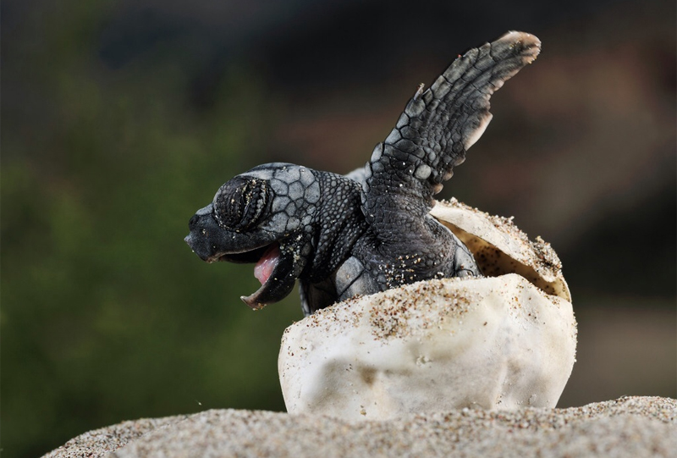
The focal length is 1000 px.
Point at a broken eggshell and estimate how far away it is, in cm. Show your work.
Pixel: (441, 335)
Edges: (281, 383), (568, 295)
Size in the image = √((568 - 281)² + (383 - 295)²) = 300 px
Actual size ≈ 4.0 cm
Distance from the camera = focal length · actual size / size in the image = 1000 · 4.0 / 300 = 13.3 cm
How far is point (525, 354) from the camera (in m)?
0.134
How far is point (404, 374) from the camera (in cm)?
13.0
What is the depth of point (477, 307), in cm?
13.2
